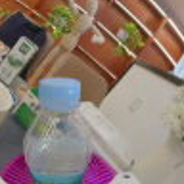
Q: What's the camera's distance to point (129, 171)?
A: The estimated depth of point (129, 171) from the camera is 44 cm.
Q: What's the camera's distance to point (179, 22)?
A: The estimated depth of point (179, 22) from the camera is 232 cm.
Q: What's the camera's distance to point (8, 160)?
A: The estimated depth of point (8, 160) from the camera is 24 cm.
Q: What's the camera's distance to point (137, 70)?
A: The estimated depth of point (137, 70) from the camera is 126 cm.
